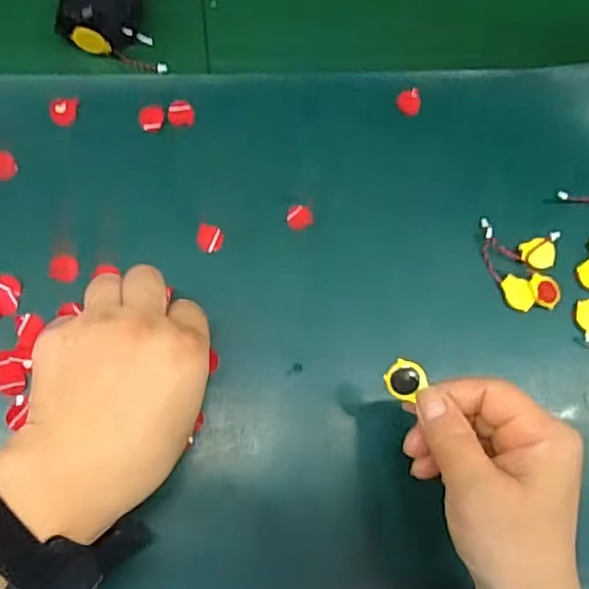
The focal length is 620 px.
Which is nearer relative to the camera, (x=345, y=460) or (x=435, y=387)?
(x=435, y=387)

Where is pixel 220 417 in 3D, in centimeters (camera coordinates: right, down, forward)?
(-4.4, 7.5, 36.6)

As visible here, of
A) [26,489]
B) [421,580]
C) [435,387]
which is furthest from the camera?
[421,580]

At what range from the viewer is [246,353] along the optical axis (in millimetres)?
380

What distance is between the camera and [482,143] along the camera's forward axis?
1.441 feet

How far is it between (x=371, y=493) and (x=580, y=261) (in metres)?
0.211

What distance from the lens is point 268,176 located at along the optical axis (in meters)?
0.409

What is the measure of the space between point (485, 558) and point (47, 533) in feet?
0.635

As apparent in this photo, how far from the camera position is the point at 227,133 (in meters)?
0.413

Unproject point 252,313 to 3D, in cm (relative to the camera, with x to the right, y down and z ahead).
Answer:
(-2.6, 1.3, 38.8)

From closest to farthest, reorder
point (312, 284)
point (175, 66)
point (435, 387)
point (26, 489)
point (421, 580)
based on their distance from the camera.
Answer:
point (26, 489)
point (435, 387)
point (421, 580)
point (312, 284)
point (175, 66)

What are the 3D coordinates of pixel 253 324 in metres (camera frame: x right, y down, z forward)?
(-0.026, 0.020, 0.386)

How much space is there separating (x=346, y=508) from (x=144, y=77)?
299 mm

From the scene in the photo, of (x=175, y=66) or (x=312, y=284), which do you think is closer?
(x=312, y=284)

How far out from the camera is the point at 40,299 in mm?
371

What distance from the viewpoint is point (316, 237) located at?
404mm

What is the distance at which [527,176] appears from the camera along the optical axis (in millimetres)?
432

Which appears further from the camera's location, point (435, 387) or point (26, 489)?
point (435, 387)

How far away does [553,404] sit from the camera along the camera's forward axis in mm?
399

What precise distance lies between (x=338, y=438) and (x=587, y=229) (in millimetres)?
224

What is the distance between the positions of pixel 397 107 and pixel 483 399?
21.9 centimetres

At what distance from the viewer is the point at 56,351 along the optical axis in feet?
0.912

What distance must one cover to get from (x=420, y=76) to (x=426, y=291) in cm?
15.3
